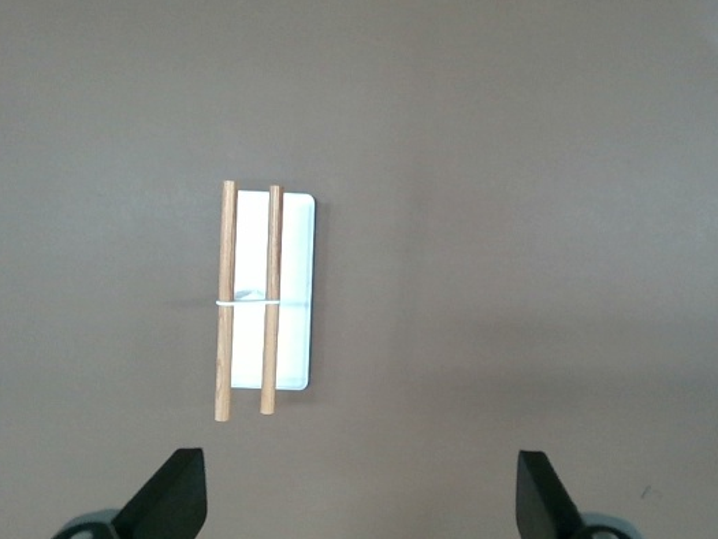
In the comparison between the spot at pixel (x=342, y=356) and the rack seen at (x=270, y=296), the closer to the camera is the rack seen at (x=270, y=296).
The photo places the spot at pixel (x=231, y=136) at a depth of 66 cm.
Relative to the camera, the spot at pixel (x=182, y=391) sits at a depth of 67 cm.
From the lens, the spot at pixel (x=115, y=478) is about 67 cm away.
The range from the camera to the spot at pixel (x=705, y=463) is 66 cm.
